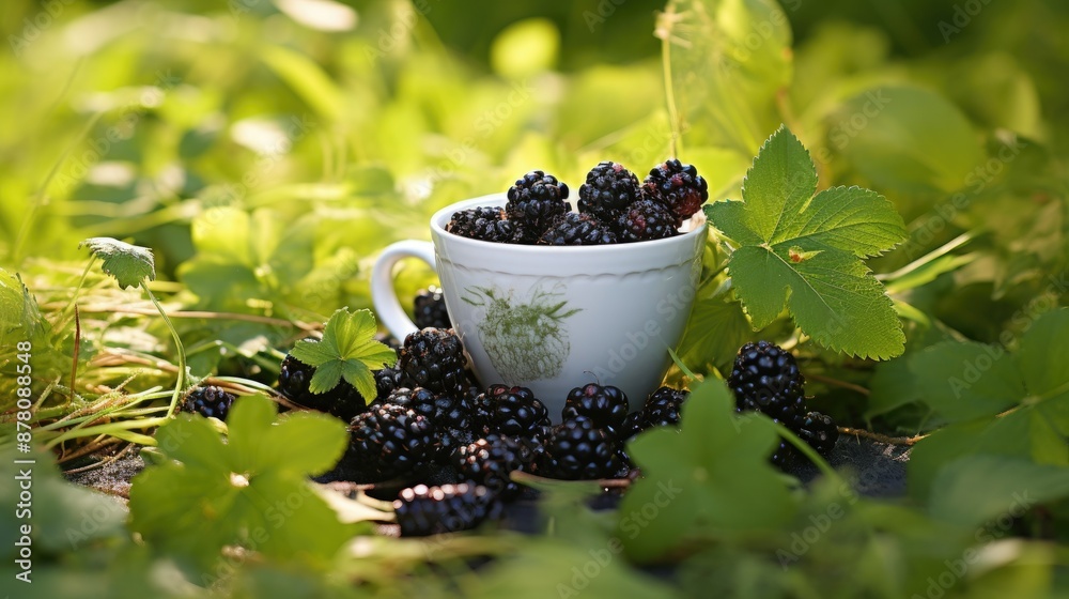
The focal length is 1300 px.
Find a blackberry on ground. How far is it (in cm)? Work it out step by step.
Position in the image: (444, 508)
Edges: (396, 512), (500, 503)
Size in pixels = √((500 − 396)² + (512 − 503)²) = 104 px
Real size ≈ 2.9 cm
Depth = focal length × real size / size in pixels = 1300 × 2.9 / 104 = 36.2 cm
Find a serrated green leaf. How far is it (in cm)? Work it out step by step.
Position in the image: (811, 252)
Edges: (754, 160), (884, 357)
Size in pixels = √((884 − 754)² + (357 − 160)²) = 236 px
Real size ≈ 7.3 cm
Depth = focal length × real size / size in pixels = 1300 × 7.3 / 236 = 40.2 cm
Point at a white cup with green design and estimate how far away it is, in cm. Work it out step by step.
Position in the image: (554, 306)
Edges: (371, 287), (685, 319)
Size in pixels = √((685 − 371)² + (319 − 287)²) = 316 px
Real size ≈ 9.9 cm
Depth = focal length × real size / size in pixels = 1300 × 9.9 / 316 = 40.7 cm
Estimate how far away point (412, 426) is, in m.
0.383
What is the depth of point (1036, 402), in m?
0.370
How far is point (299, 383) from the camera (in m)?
0.418
